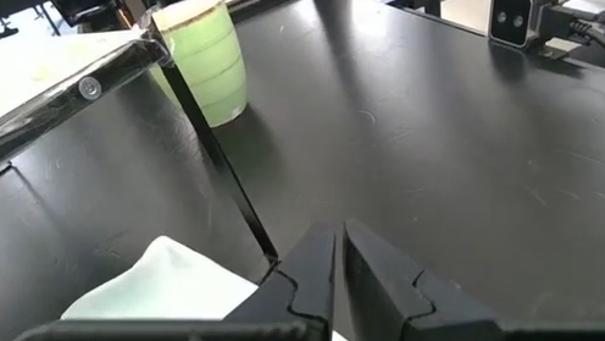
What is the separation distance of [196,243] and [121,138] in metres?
0.216

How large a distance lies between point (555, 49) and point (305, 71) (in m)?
0.232

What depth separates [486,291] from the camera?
0.183 m

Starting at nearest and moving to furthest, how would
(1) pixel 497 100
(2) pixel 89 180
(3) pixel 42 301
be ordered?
1. (3) pixel 42 301
2. (1) pixel 497 100
3. (2) pixel 89 180

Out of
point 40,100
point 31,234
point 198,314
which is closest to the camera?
point 40,100

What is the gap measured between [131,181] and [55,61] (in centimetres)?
21.6

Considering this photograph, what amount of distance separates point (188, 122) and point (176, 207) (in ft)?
0.440

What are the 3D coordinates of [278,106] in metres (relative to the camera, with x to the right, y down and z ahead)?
(-0.023, -0.061, 0.384)

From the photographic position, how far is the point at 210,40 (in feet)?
1.125

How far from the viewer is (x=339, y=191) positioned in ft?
0.873

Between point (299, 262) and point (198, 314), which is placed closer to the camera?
point (299, 262)

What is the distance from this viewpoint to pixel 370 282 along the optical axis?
77 mm

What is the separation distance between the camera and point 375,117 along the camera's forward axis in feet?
1.059

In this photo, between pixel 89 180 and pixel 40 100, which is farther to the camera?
pixel 89 180

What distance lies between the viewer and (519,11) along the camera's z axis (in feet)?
1.078

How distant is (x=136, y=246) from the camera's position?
0.279m

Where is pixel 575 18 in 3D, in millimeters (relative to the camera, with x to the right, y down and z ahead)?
(211, -117, 303)

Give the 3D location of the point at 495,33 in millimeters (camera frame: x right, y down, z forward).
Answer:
(177, -125, 360)

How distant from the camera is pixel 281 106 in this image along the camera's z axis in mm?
382

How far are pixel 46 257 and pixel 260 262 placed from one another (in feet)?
0.584

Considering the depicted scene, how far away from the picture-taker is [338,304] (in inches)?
7.78

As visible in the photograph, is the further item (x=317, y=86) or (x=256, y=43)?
(x=256, y=43)
